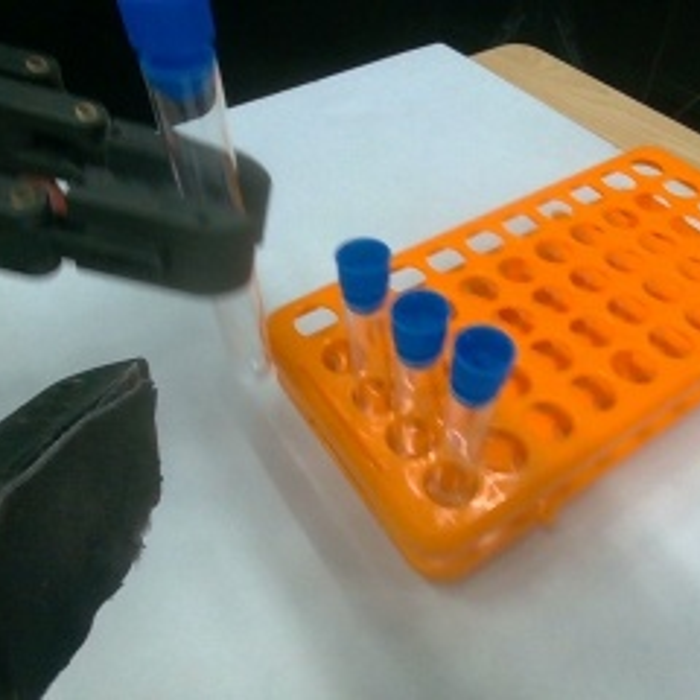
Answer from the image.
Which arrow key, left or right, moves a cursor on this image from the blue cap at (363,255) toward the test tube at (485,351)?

Right.

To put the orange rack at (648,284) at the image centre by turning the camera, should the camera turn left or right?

Right.

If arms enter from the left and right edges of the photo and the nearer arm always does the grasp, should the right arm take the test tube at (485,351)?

Yes.

